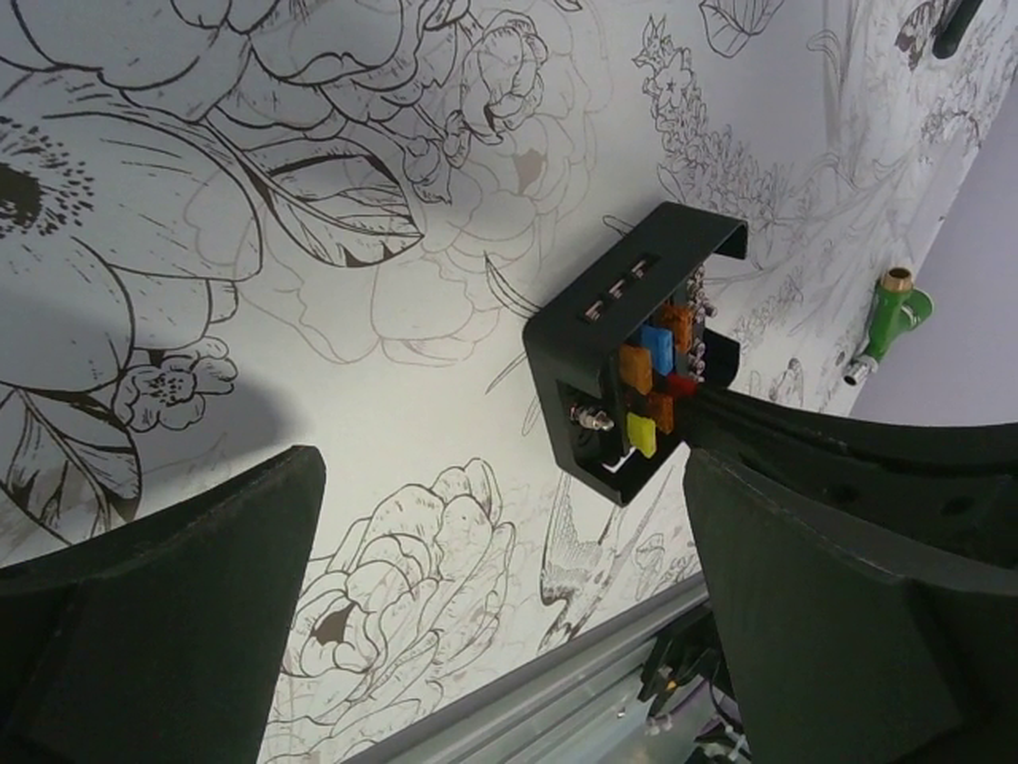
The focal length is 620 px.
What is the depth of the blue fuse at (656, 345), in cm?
22.1
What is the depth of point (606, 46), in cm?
18.3
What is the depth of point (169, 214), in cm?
11.6
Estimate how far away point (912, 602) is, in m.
0.066
